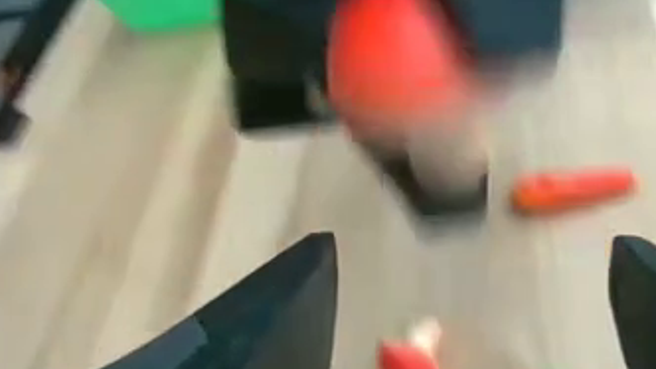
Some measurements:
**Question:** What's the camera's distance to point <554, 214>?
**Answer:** 0.280 meters.

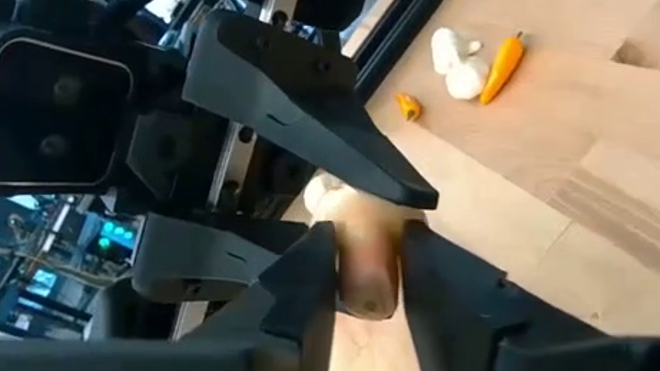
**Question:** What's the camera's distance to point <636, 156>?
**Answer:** 0.236 meters.

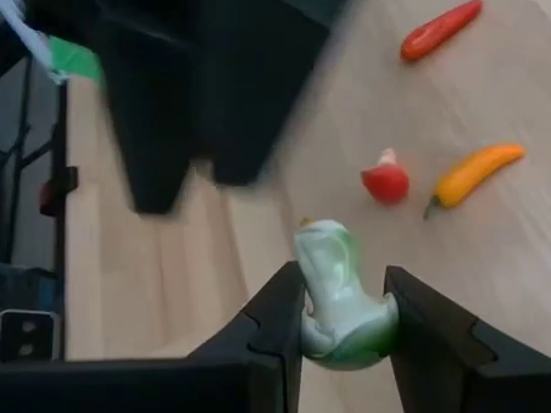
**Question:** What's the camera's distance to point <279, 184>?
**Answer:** 0.278 meters.

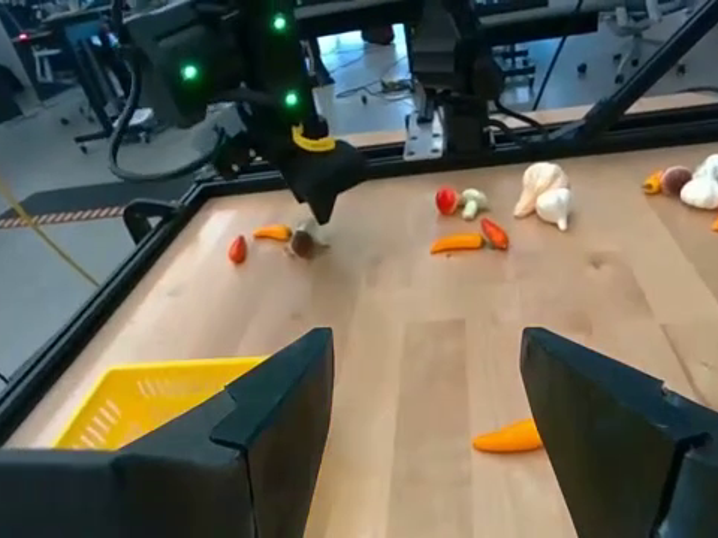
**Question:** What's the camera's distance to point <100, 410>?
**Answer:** 0.318 meters.

